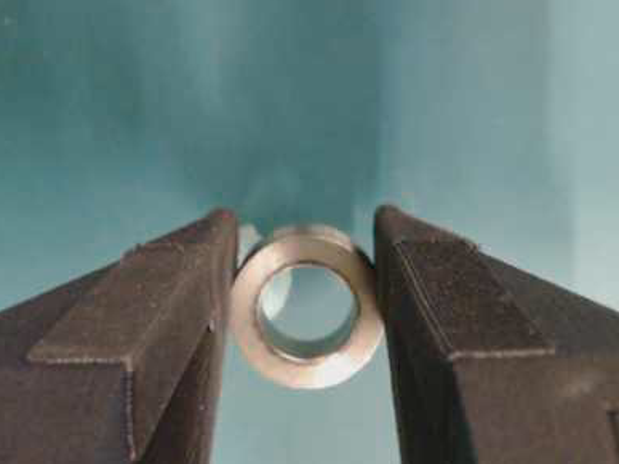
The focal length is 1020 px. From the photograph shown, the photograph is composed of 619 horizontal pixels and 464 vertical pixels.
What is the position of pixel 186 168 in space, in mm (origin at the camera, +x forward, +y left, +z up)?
(187, 23, 12)

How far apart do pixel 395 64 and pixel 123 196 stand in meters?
0.055

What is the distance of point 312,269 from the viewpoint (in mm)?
187

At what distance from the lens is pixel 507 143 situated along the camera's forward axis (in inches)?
7.31

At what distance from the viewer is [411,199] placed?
0.616 ft

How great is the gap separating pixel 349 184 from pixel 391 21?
1.20 inches

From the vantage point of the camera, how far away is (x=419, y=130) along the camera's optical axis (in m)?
0.185

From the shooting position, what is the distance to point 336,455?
0.197 metres

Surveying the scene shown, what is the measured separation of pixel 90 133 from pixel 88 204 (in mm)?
13

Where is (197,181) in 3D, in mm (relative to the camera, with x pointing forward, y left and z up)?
(187, 21, 9)

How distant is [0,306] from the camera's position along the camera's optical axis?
19.3cm

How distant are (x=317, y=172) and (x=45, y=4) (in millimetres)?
57

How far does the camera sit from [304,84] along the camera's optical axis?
0.184 m

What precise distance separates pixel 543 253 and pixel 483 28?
0.043 meters

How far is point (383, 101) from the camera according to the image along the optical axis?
184mm

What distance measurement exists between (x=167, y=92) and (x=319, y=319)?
0.050m

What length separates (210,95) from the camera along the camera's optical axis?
0.184 m

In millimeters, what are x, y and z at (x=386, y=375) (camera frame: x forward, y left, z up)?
(193, -15, -27)
